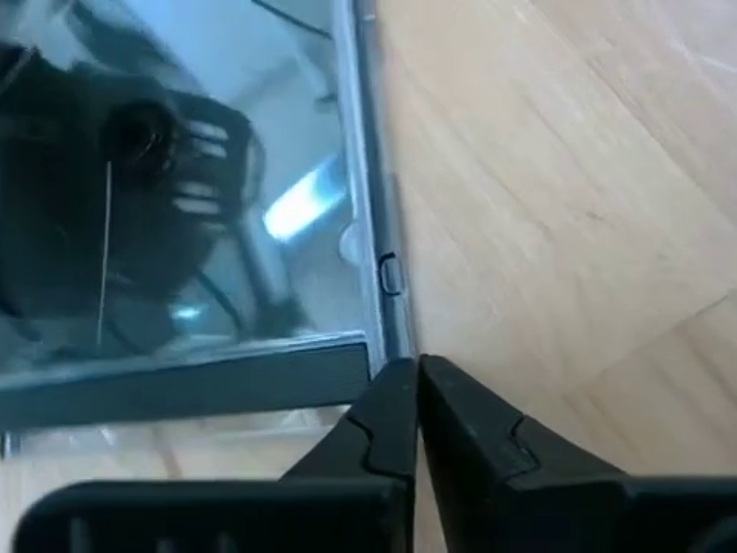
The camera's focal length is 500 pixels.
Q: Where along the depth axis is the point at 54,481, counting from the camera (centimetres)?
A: about 13 centimetres
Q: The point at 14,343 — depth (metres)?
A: about 0.14 metres
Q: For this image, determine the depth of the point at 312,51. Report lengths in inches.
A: about 5 inches
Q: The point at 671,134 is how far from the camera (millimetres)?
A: about 97 millimetres
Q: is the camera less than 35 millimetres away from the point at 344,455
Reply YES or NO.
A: NO
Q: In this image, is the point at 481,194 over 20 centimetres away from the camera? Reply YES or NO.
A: NO
